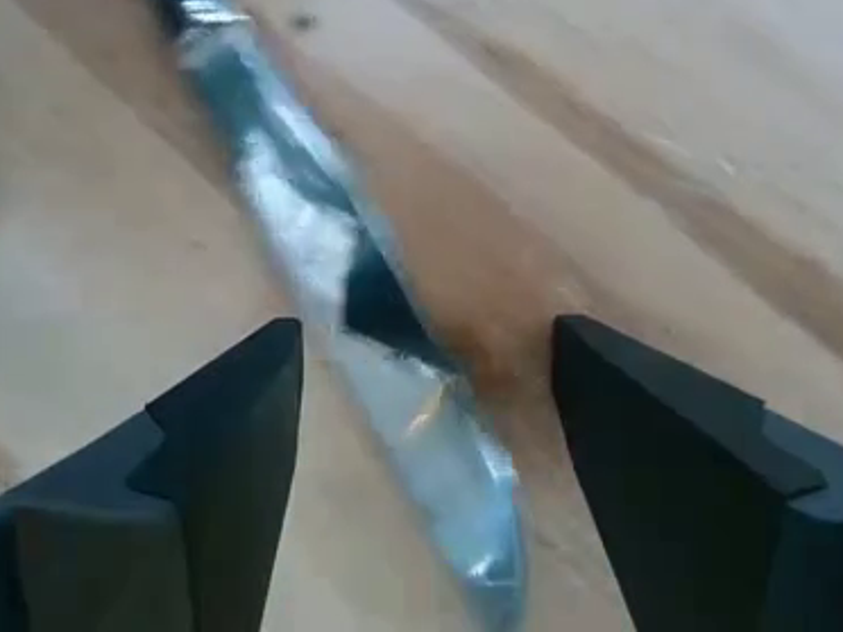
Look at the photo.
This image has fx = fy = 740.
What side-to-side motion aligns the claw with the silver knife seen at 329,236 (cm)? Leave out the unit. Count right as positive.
-1.7
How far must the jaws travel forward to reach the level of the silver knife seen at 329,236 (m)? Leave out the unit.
0.021
